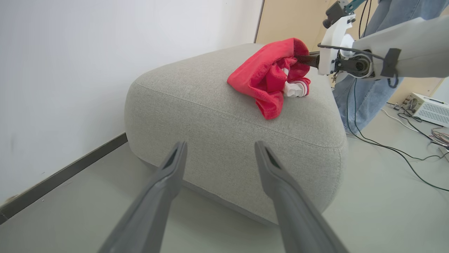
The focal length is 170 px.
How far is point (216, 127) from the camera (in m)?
0.364
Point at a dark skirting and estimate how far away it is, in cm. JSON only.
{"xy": [63, 175], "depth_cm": 54.4}
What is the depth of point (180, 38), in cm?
83.2
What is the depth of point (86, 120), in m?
0.561
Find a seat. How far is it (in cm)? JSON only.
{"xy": [228, 116], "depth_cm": 35.9}
